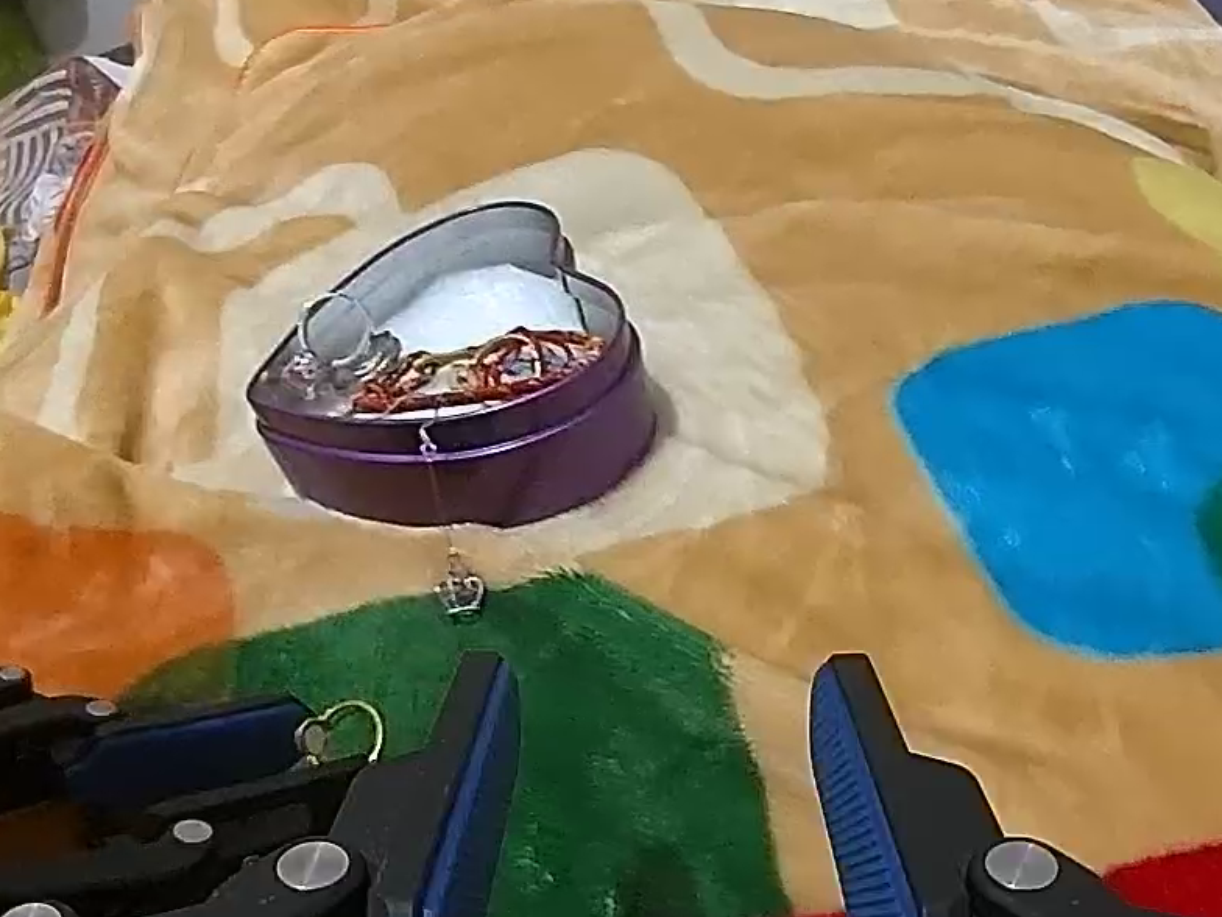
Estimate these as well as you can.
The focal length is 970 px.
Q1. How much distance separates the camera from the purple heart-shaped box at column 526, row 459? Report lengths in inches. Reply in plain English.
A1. It's roughly 8.4 inches from the lens.

